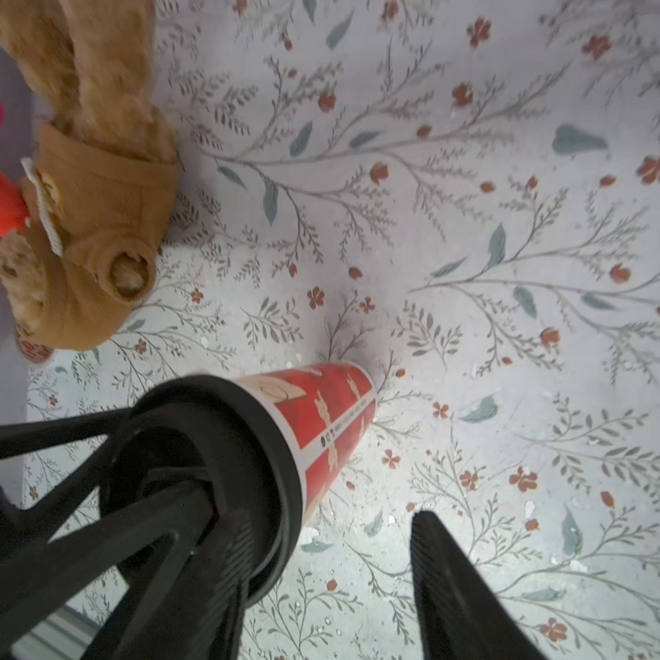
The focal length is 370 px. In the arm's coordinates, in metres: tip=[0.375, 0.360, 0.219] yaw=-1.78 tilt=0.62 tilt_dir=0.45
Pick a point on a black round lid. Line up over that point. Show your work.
Black round lid: at (256, 434)
Spot straight below the gripper: (439, 400)
Gap right in the image ≈ -0.042 m
Gap up in the image ≈ 0.014 m, ignoring height (the point only appears below the landing spot because of the viewpoint)
Image right, in the arm's axes = (cos(yaw), sin(yaw)) = (cos(-1.78), sin(-1.78)) = (-0.208, -0.978)
Image up, in the arm's axes = (-sin(yaw), cos(yaw)) = (0.978, -0.208)
Move = gap right × image right + gap up × image up = -0.042 × (-0.208, -0.978) + 0.014 × (0.978, -0.208) = (0.022, 0.038) m
Target = tip + move = (0.375, 0.360) + (0.022, 0.038) = (0.397, 0.398) m
Length of the move = √(0.022² + 0.038²) = 0.044 m
Lined up before the move (within 0.02 m)? 0.044 ≥ 0.02, so no
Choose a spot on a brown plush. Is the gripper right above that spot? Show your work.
Brown plush: at (92, 228)
Spot straight below the gripper: (439, 400)
Gap right in the image ≈ -0.266 m
Gap up in the image ≈ 0.126 m
Image right, in the arm's axes = (cos(yaw), sin(yaw)) = (cos(-1.78), sin(-1.78)) = (-0.208, -0.978)
Image up, in the arm's axes = (-sin(yaw), cos(yaw)) = (0.978, -0.208)
Move = gap right × image right + gap up × image up = -0.266 × (-0.208, -0.978) + 0.126 × (0.978, -0.208) = (0.179, 0.234) m
Target = tip + move = (0.375, 0.360) + (0.179, 0.234) = (0.554, 0.594) m
Length of the move = √(0.179² + 0.234²) = 0.295 m
Lined up (within 0.02 m)? 0.295 ≥ 0.02, so no
